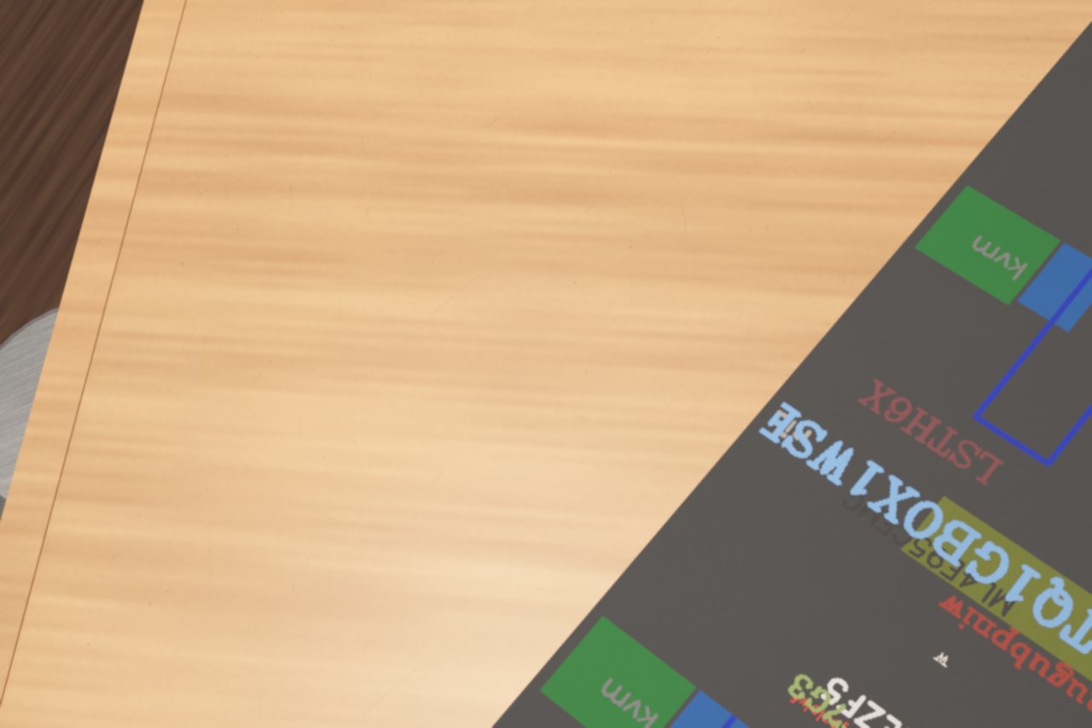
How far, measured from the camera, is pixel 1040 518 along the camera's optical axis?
0.754ft

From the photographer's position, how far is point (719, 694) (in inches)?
8.84

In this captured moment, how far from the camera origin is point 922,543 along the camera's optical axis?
23.0cm

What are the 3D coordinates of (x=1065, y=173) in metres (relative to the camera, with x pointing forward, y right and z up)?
(0.252, 0.071, 0.026)

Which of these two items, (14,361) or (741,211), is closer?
(741,211)

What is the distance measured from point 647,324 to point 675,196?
2.2 centimetres

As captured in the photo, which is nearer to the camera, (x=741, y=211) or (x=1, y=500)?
(x=741, y=211)

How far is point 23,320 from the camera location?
0.614 meters

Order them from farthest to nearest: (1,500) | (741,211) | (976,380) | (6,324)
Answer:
(6,324) > (1,500) > (741,211) > (976,380)

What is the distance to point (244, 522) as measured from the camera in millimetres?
257

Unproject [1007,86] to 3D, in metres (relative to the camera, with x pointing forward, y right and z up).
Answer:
(0.274, 0.068, 0.041)

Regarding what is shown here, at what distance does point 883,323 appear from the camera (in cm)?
24.5

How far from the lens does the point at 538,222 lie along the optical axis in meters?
0.273

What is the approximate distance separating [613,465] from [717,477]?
0.067 ft

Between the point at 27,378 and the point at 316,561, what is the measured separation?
0.231 meters

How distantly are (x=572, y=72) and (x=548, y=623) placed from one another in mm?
89

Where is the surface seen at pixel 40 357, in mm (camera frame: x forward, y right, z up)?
(463, -126, 2)

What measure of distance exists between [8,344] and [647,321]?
0.826 ft

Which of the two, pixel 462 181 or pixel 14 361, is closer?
pixel 462 181

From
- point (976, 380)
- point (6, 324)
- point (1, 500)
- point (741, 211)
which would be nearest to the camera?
point (976, 380)

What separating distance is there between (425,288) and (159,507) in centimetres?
4.9

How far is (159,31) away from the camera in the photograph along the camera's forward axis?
0.977 ft

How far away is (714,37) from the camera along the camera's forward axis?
28.4 centimetres
